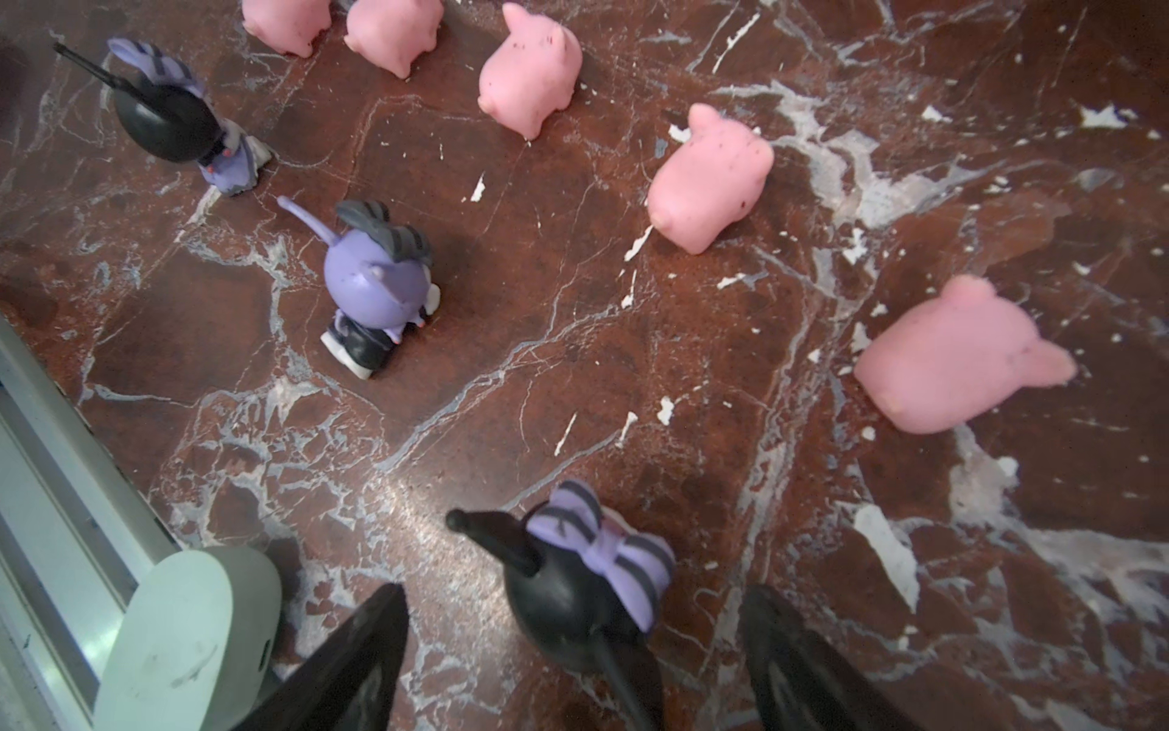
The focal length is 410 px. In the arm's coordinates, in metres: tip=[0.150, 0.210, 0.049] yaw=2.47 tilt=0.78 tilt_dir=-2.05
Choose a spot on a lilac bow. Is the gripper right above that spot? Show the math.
Lilac bow: pixel (640, 575)
Spot straight below the gripper: (573, 603)
Error right in the image ≈ 0.017 m
Error up in the image ≈ 0.008 m
Image right, in the arm's axes = (cos(yaw), sin(yaw)) = (cos(2.47), sin(2.47)) = (-0.783, 0.622)
Image up, in the arm's axes = (-sin(yaw), cos(yaw)) = (-0.622, -0.783)
Move = error right * image right + error up * image up = 0.017 * (-0.783, 0.622) + 0.008 * (-0.622, -0.783) = (-0.018, 0.004) m
Target = tip + move = (0.150, 0.210) + (-0.018, 0.004) = (0.132, 0.214) m
Length of the move = sqrt((-0.018)^2 + 0.004^2) = 0.018 m
Lined up (within 0.02 m)? 0.018 < 0.02, so yes
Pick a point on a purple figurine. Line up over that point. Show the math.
Purple figurine: pixel (376, 279)
Spot straight below the gripper: (573, 603)
Error right in the image ≈ -0.059 m
Error up in the image ≈ 0.081 m
Image right, in the arm's axes = (cos(yaw), sin(yaw)) = (cos(2.47), sin(2.47)) = (-0.783, 0.622)
Image up, in the arm's axes = (-sin(yaw), cos(yaw)) = (-0.622, -0.783)
Move = error right * image right + error up * image up = -0.059 * (-0.783, 0.622) + 0.081 * (-0.622, -0.783) = (-0.004, -0.100) m
Target = tip + move = (0.150, 0.210) + (-0.004, -0.100) = (0.146, 0.110) m
Length of the move = sqrt((-0.004)^2 + (-0.100)^2) = 0.100 m
Lined up to begin with (within 0.02 m)? 0.100 >= 0.02, so no
